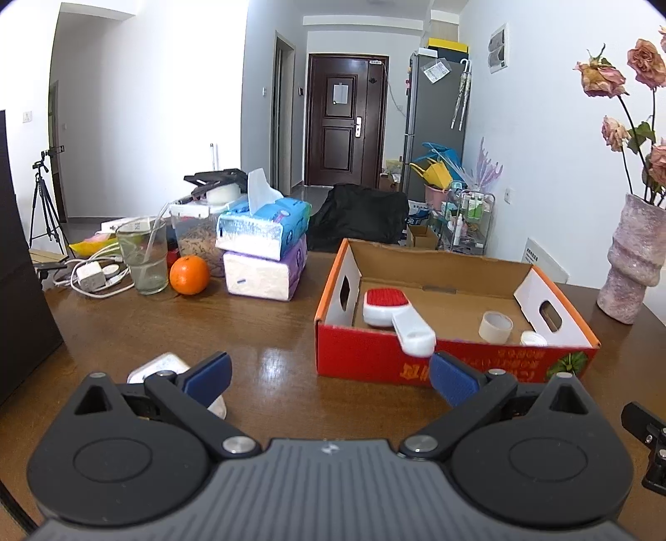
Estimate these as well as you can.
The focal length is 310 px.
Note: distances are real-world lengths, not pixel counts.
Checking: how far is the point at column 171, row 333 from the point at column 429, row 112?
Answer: 9.5ft
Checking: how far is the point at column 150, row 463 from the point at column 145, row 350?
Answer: 1.1ft
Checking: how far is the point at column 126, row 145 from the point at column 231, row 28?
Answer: 5.2ft
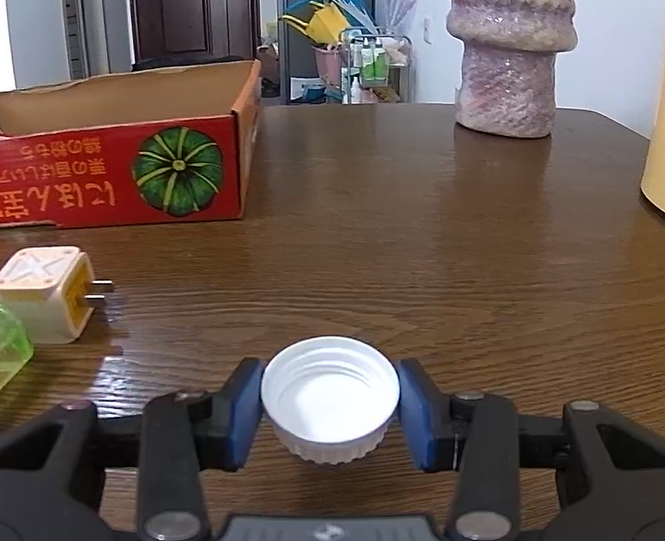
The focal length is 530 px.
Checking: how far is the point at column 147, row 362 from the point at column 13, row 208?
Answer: 0.6ft
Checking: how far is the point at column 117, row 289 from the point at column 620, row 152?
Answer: 1.6ft
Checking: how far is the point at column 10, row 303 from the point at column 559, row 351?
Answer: 0.8ft
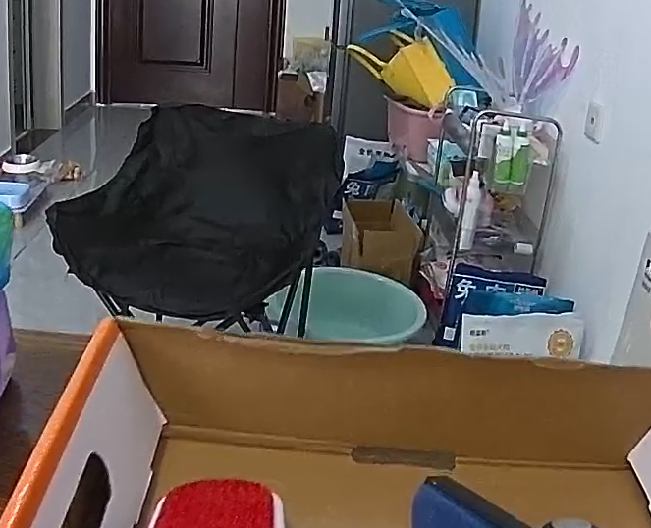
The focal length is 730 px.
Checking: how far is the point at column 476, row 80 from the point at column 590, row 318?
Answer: 2.8ft
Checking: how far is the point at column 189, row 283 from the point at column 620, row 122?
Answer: 3.4ft
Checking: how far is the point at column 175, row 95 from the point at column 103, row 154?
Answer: 4.0ft
